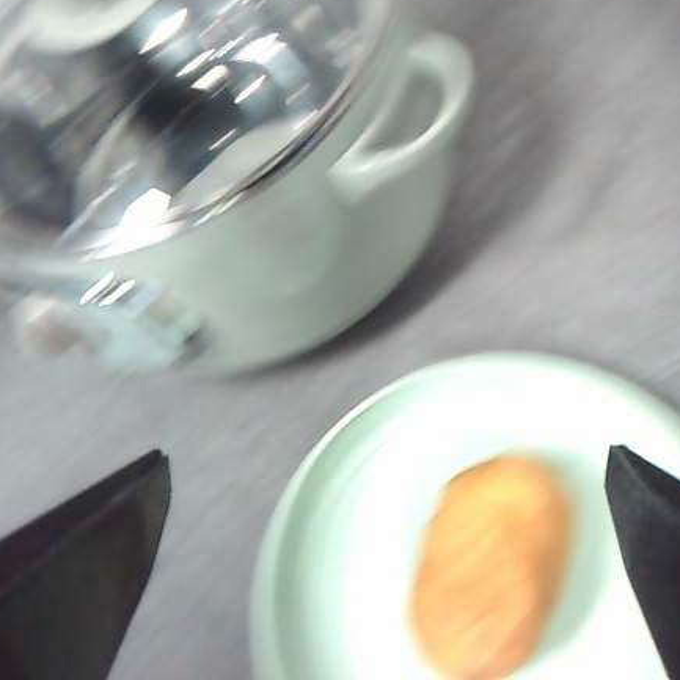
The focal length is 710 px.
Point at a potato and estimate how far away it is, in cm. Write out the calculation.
Position in the image: (495, 547)
Edge pixels: (421, 552), (560, 582)
Apparent span = √((560 − 421)² + (582 − 552)²) = 142 px
Physical span ≈ 5.1 cm
Depth = focal length × physical span / apparent span = 710 × 5.1 / 142 = 25.5 cm
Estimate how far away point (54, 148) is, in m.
0.399
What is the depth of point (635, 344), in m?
0.339
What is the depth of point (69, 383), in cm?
41.9
